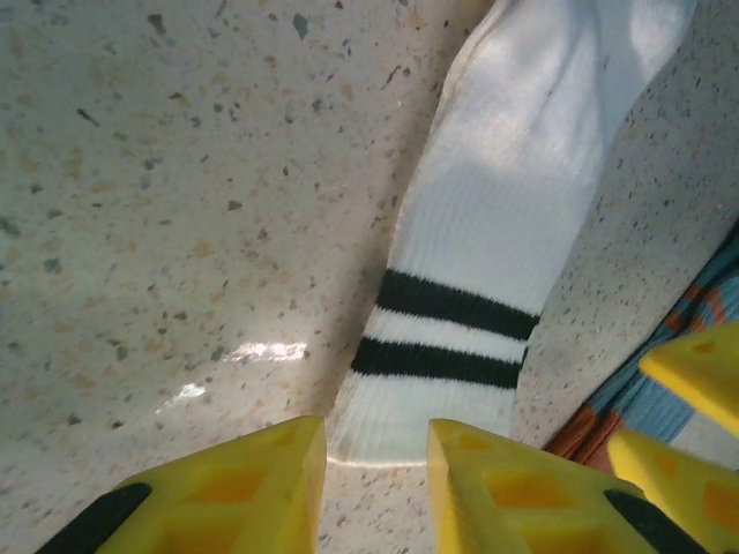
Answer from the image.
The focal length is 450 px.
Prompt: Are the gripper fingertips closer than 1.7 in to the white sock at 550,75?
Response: no

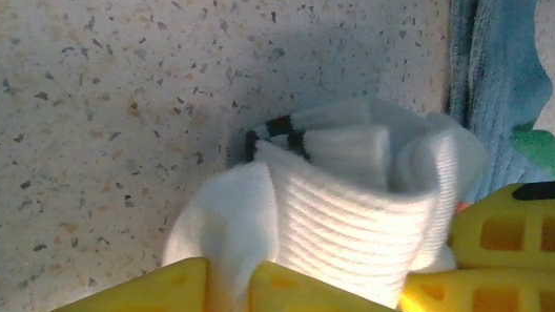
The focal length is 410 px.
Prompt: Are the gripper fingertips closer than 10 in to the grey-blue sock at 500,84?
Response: yes

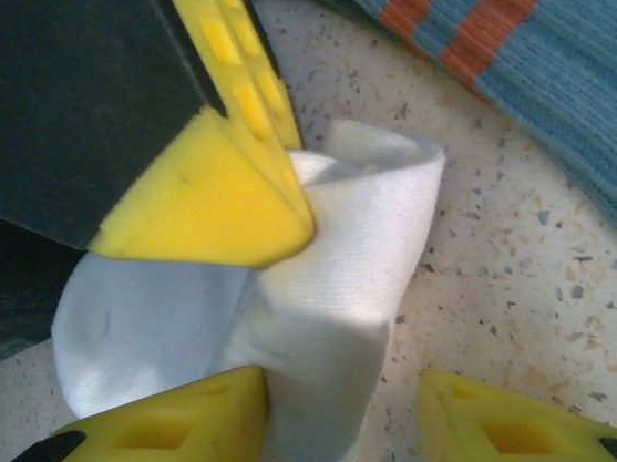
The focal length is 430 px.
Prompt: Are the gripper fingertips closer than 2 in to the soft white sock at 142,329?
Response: no

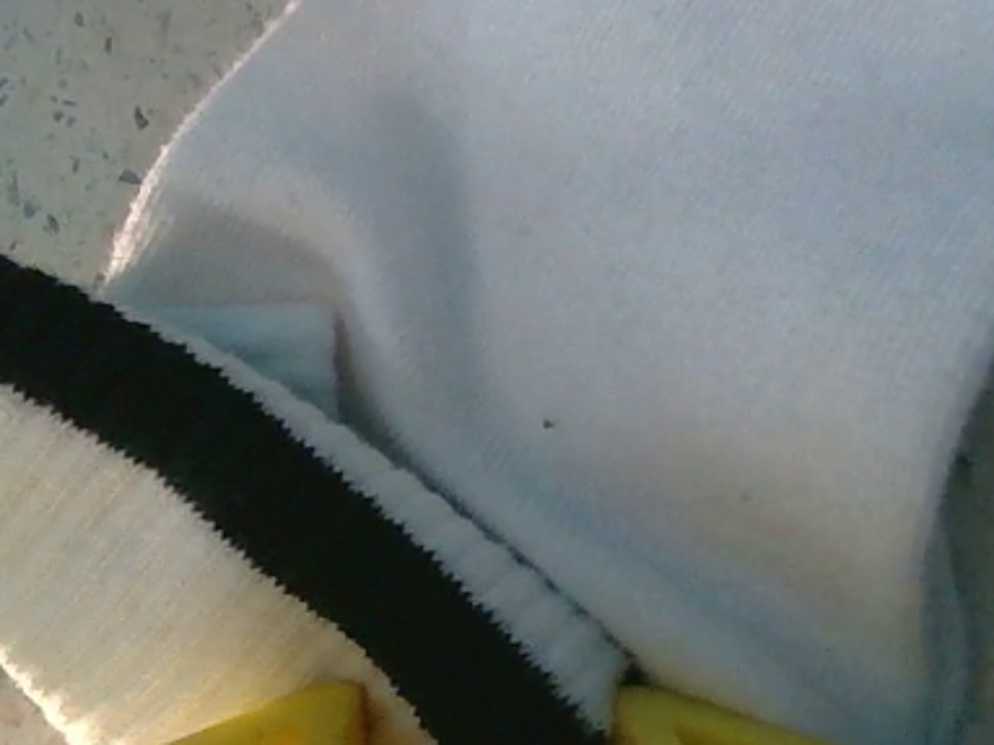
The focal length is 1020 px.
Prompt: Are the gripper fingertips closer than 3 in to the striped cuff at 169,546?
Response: yes

